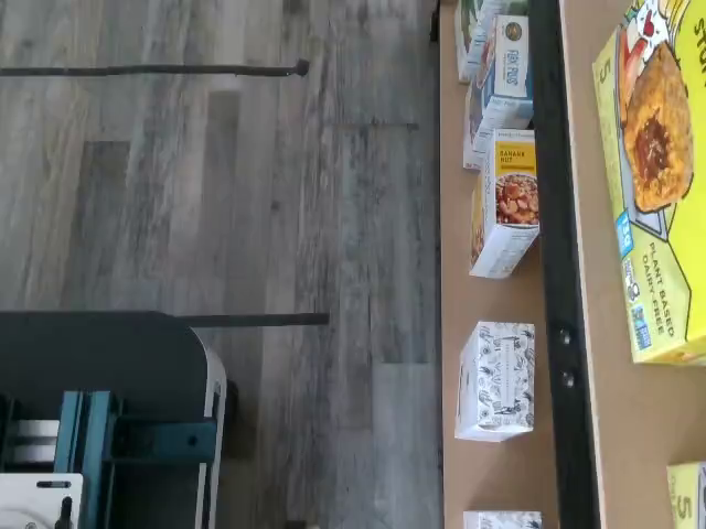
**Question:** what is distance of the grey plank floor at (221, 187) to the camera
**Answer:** Roughly 1088 millimeters

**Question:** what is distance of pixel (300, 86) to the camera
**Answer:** Roughly 1140 millimeters

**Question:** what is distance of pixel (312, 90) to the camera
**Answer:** Roughly 1137 millimeters

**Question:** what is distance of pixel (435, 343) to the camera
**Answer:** Roughly 1001 millimeters

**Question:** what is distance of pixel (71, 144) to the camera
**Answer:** Roughly 1124 millimeters

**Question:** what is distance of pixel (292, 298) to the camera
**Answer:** Roughly 1029 millimeters

